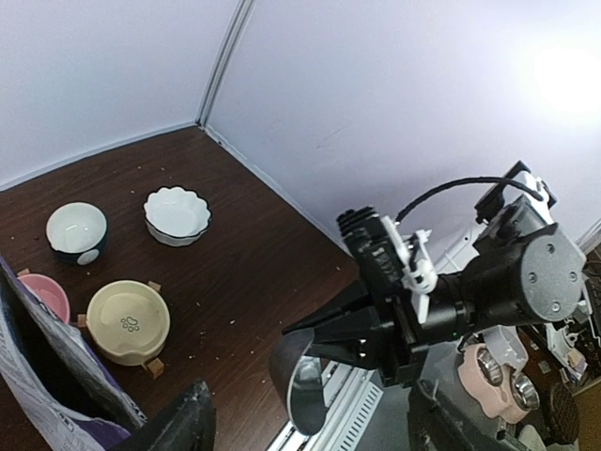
Tell me how much farther the gripper must advance to line up with the round white bowl at <128, 319>. Measure in m.
=> 0.263
What lateral offset separates the round white bowl at <128, 319> from the gripper's fingertips, in m? Count left as positive.
=> +0.281
